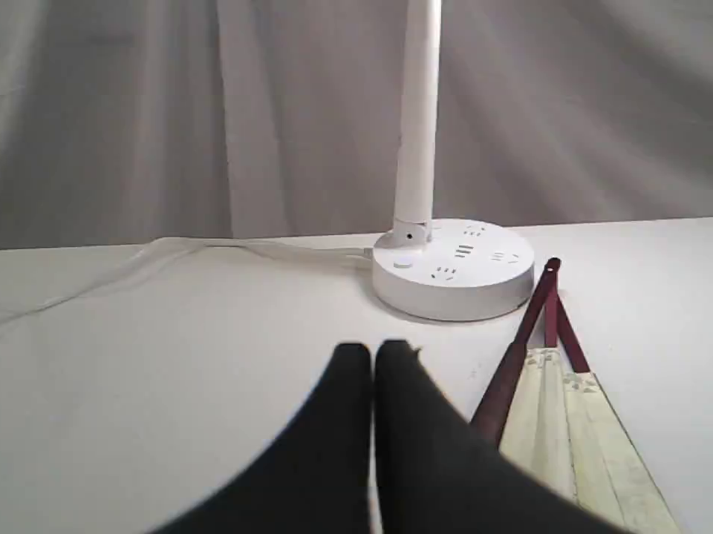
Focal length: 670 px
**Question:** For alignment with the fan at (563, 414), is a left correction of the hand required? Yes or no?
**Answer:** No.

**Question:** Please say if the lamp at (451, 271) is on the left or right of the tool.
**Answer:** right

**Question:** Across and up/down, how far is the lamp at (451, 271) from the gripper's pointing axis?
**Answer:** Right 7.8 cm and down 15.6 cm.

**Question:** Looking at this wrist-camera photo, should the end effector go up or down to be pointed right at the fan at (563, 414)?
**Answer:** down

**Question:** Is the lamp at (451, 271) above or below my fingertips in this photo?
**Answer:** Above.

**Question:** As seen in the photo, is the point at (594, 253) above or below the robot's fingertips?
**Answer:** Above.

